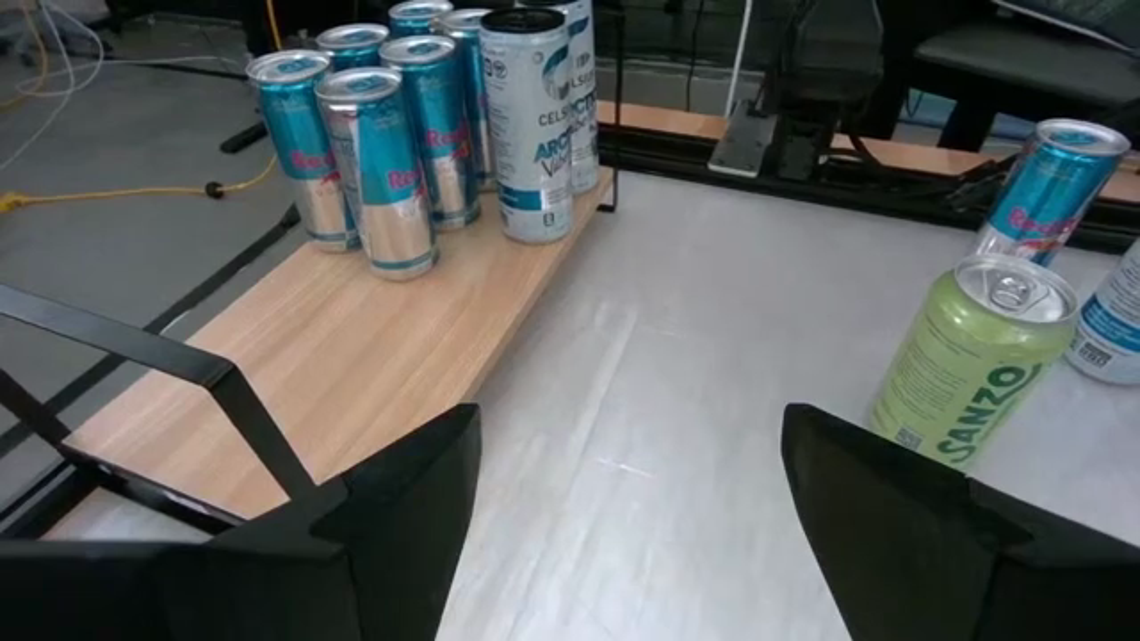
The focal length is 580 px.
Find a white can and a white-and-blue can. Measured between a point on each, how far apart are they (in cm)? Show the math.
White can: at (524, 41), depth ≈ 34.5 cm
White-and-blue can: at (358, 91), depth ≈ 33.6 cm
Difference across the image ≈ 10.2 cm
Depth difference = 34.5 - 33.6 = 0.9 cm
Distance = √(difference across the image² + depth difference²) = √(10.2² + 0.9²) = 10.2 cm
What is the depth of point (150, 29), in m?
3.70
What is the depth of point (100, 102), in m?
2.99
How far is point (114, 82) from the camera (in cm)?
317.8
